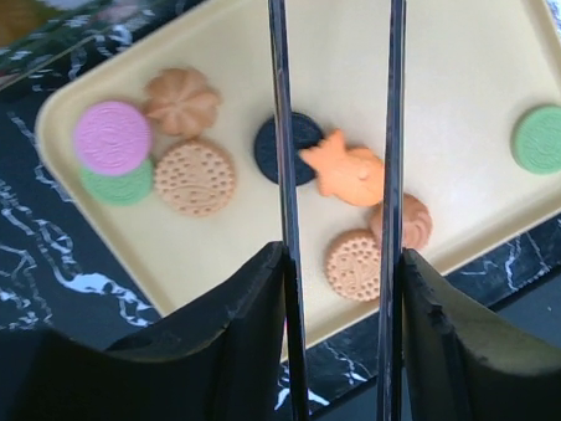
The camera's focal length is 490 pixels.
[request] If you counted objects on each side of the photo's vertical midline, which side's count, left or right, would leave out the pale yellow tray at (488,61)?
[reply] left
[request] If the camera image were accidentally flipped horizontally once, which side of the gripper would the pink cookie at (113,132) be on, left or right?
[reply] right
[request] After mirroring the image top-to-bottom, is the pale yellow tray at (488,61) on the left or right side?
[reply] right
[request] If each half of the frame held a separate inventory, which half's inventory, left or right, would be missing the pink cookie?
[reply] right
